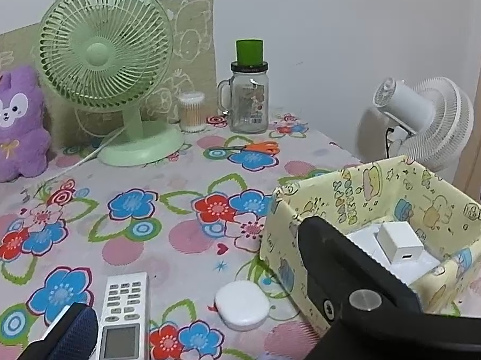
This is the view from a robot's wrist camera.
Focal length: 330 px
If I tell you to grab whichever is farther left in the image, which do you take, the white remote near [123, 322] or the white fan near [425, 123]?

The white remote

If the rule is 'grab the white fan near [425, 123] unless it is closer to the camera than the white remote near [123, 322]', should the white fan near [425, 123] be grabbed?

Yes

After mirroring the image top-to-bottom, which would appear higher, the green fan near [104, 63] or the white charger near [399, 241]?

The white charger

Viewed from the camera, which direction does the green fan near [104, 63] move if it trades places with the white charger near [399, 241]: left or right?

Right

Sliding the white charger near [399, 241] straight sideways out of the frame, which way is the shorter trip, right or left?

Right

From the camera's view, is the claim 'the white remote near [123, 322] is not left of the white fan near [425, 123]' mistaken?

Yes

